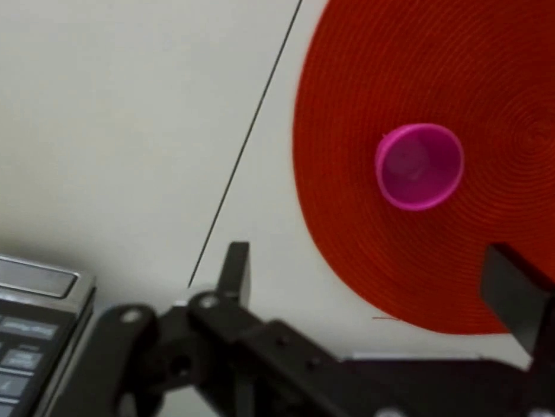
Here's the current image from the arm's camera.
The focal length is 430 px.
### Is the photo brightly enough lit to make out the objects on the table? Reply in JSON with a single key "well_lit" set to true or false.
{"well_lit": true}

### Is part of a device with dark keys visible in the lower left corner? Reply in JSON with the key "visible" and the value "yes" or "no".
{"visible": "yes"}

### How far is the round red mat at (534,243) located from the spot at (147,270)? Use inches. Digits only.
12.5

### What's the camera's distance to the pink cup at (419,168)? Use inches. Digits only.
12.5

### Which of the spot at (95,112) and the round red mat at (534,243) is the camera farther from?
round red mat at (534,243)

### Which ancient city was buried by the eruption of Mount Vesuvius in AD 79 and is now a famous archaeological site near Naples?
The city was Pompeii.

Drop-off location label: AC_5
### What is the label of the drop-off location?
The drop-off location label is AC_5.

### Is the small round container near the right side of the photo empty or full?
It looks empty.

